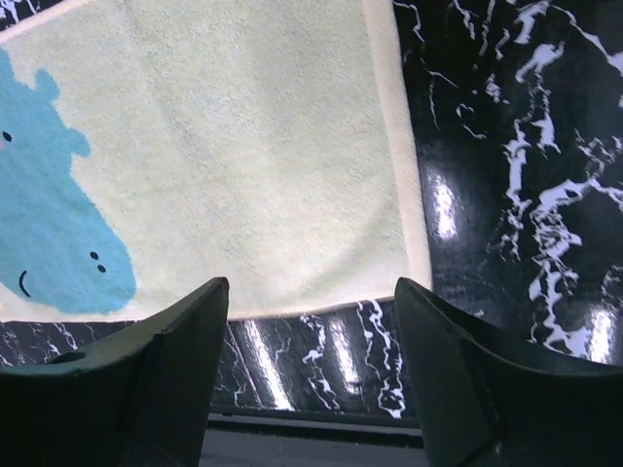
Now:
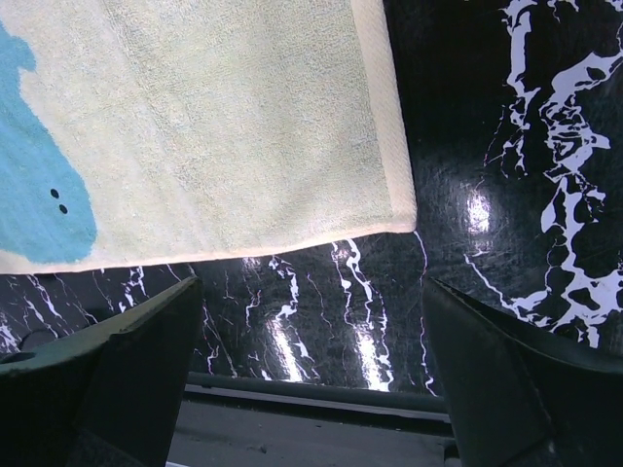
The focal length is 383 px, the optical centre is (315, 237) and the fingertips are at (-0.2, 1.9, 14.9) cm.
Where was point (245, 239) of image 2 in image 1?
[281, 300]
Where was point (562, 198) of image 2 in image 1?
[545, 276]
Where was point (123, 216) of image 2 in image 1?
[163, 277]
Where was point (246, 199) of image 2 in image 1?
[285, 269]
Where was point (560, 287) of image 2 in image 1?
[542, 338]
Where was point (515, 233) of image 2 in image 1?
[509, 299]
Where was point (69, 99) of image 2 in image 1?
[120, 182]
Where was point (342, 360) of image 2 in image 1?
[360, 393]
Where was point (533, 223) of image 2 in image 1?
[523, 292]
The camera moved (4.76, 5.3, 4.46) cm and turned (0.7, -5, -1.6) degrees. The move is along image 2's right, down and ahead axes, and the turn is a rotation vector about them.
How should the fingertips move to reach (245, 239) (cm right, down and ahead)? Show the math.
In image 1: (281, 300)
Lens distortion: small
With the camera's turn undone = (281, 300) rotated by (-0.7, 5, 1.6) degrees = (313, 304)
Shift in x = 313 - 245 = 68 px
Pixels from centre = 313 - 315 = -2 px
Depth = (focal length * move right - pixels from centre * move ahead) / shift = (383 * 4.76 - (-2) * 4.46) / 68 = (1823.08 - (-8.92)) / 68 = 1832 / 68 = 26.9 cm
Right of the camera = (x - centre x) * depth / focal length = (245 - 315) * 26.9 / 383 = -4.9 cm
Down from the camera = (y - centre y) * depth / focal length = (239 - 237) * 26.9 / 383 = 0.1 cm
Offset = (right, down, depth) - fingertips = (-4.9, 0.1, 26.9) - (-0.2, 1.9, 14.9) = (-4.7, -1.8, 12.0) cm
Between the fingers? no
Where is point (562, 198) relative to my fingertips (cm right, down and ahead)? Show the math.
In image 1: (545, 276)
Lens distortion: small
With the camera's turn undone = (545, 276) rotated by (-0.7, 5, 1.6) degrees = (592, 290)
Shift in y = 290 - 198 = 92 px
Pixels from centre = 290 - 237 = 53 px
Depth = (focal length * move down - pixels from centre * move ahead) / shift = (383 * 5.3 - 53 * 4.46) / 92 = (2029.9 - 236.38) / 92 = 1793.52 / 92 = 19.5 cm
Right of the camera = (x - centre x) * depth / focal length = (562 - 315) * 19.5 / 383 = 12.6 cm
Down from the camera = (y - centre y) * depth / focal length = (198 - 237) * 19.5 / 383 = -2.0 cm
Offset = (right, down, depth) - fingertips = (12.6, -2.0, 19.5) - (-0.2, 1.9, 14.9) = (12.8, -3.9, 4.6) cm
Between the fingers? no
